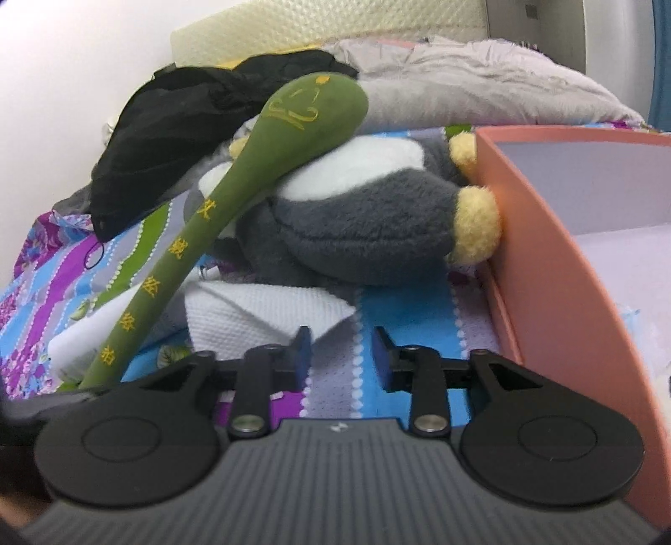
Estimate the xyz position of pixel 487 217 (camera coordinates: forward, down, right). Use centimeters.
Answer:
(17.1, -2.5, 8.8)

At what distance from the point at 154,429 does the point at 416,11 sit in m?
1.869

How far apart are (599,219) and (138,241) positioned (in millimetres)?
606

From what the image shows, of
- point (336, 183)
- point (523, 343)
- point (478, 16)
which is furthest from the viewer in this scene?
point (478, 16)

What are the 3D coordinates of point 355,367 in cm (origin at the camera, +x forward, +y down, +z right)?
(21.5, 7.8, 1.0)

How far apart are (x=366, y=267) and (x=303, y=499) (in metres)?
0.171

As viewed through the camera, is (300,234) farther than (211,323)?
Yes

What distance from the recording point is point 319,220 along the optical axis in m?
0.212

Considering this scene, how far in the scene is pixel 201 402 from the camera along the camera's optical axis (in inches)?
2.61

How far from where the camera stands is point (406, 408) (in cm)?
18.2

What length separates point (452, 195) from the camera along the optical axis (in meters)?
0.187

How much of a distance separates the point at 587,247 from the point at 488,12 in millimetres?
1799

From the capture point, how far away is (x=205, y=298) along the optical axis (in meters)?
0.199

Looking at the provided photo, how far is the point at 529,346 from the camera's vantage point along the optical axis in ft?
0.469

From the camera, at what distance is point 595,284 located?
0.268 feet

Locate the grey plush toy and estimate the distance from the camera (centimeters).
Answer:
[361,227], 19.3 centimeters

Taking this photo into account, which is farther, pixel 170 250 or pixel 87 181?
pixel 87 181

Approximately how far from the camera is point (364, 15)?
4.199 feet
